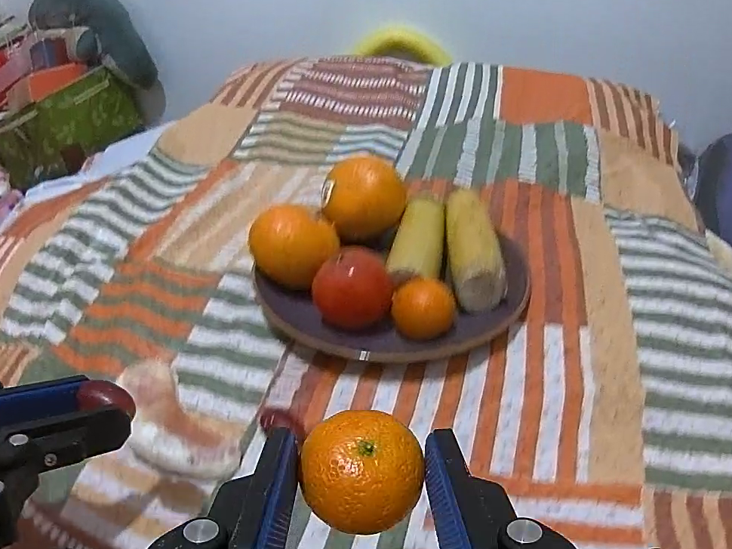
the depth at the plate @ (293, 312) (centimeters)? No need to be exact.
30 cm.
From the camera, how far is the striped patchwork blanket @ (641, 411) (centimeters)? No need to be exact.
24 cm.
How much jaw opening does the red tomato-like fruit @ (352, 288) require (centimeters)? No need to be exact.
5 cm.
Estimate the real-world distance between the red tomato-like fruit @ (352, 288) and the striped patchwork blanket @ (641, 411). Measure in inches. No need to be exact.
7 in.
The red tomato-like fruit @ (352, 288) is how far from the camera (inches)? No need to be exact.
11 in.
